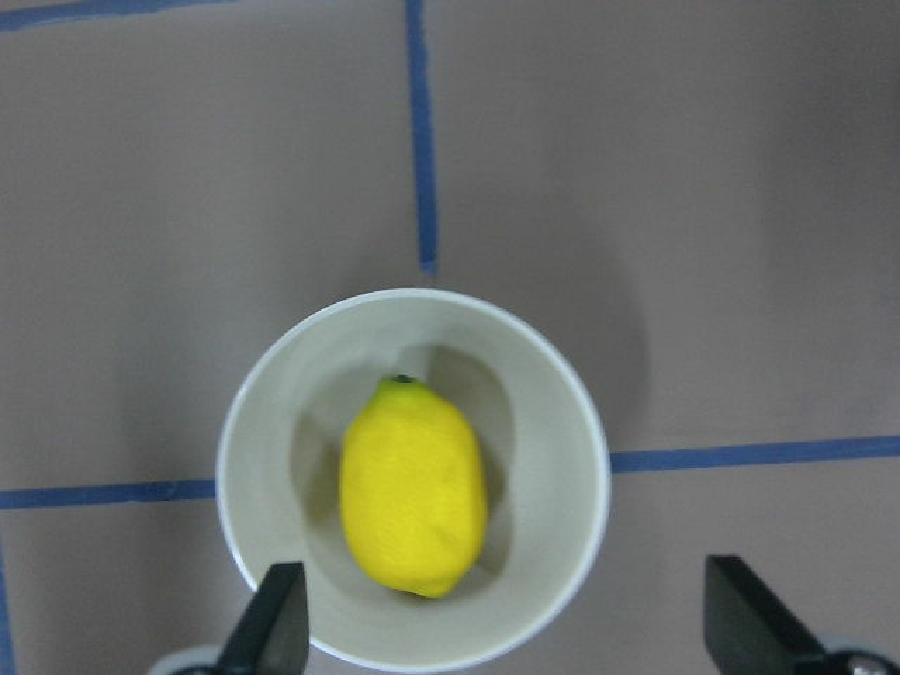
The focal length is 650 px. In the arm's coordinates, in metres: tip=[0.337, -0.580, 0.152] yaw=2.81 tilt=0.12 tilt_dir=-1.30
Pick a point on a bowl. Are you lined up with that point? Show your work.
Bowl: at (526, 404)
Spot straight below the gripper: (501, 452)
Error right in the picture ≈ 0.012 m
Error up in the picture ≈ 0.024 m
Picture right, in the arm's axes = (cos(yaw), sin(yaw)) = (cos(2.81), sin(2.81)) = (-0.946, 0.326)
Picture up, in the arm's axes = (-sin(yaw), cos(yaw)) = (-0.326, -0.946)
Move = error right × picture right + error up × picture up = 0.012 × (-0.946, 0.326) + 0.024 × (-0.326, -0.946) = (-0.019, -0.019) m
New position = tip + move = (0.337, -0.580) + (-0.019, -0.019) = (0.318, -0.599) m
Distance to move = √((-0.019)² + (-0.019)²) = 0.027 m
Lined up (within 0.02 m)? 0.027 ≥ 0.02, so no
